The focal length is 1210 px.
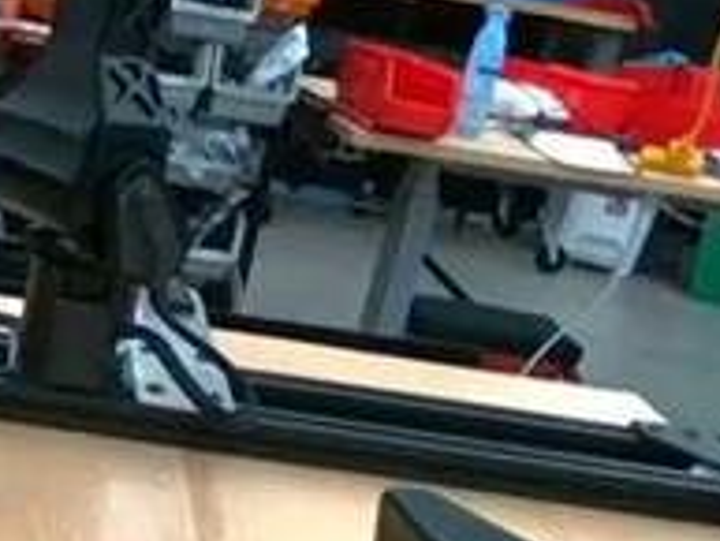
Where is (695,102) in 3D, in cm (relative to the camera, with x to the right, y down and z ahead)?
(62.2, -32.3, 260.9)

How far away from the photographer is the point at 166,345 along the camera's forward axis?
2.052 feet

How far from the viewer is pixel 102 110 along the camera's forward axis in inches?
21.14

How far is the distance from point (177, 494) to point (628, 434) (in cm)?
28.0

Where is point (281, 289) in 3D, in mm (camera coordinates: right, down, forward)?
(-232, 53, 3447)

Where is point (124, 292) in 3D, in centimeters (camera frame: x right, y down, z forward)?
(-11.9, 1.1, 60.0)

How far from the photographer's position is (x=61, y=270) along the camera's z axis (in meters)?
0.584

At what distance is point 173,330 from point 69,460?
11.1 cm

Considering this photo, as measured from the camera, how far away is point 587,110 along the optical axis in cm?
266.5

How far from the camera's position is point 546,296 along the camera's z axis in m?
4.424

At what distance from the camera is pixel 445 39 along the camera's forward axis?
12.956 feet

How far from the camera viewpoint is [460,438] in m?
0.658

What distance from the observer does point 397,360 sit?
0.816 metres

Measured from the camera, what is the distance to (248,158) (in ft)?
7.493

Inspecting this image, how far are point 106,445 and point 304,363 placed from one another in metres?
0.185
